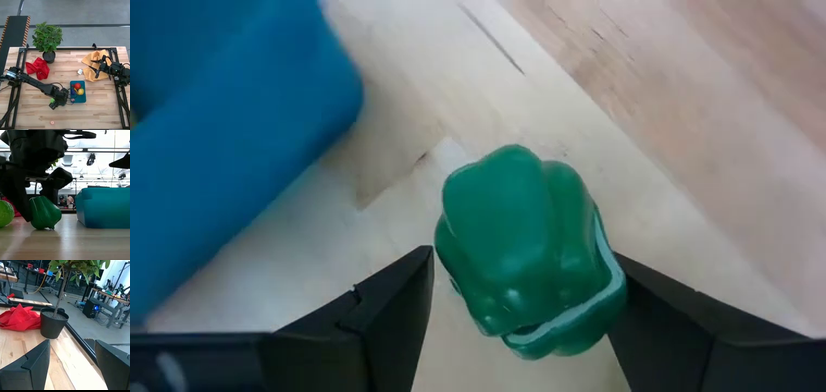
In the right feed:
offset to the green pepper at (529, 245), gripper frame (cm) = right by 0.1, up by 1.9 and back by 2.6
